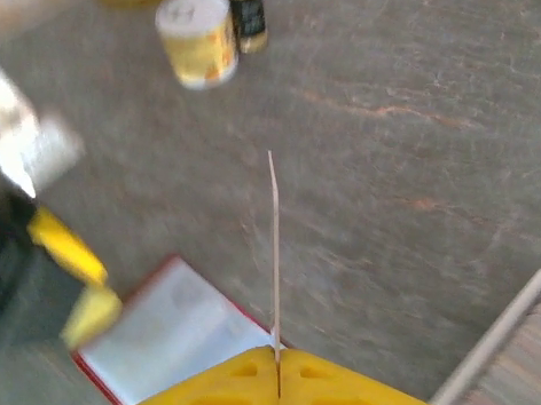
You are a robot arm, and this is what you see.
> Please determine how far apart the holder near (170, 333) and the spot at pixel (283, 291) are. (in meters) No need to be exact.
0.09 meters
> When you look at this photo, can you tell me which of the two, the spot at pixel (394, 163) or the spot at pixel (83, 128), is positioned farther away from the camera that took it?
The spot at pixel (83, 128)
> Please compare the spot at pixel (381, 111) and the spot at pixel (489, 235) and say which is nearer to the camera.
The spot at pixel (489, 235)
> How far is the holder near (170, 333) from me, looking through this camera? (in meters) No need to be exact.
0.32 meters
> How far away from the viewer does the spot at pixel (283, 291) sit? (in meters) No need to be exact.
0.34 meters
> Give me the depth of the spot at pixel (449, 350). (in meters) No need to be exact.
0.30 meters
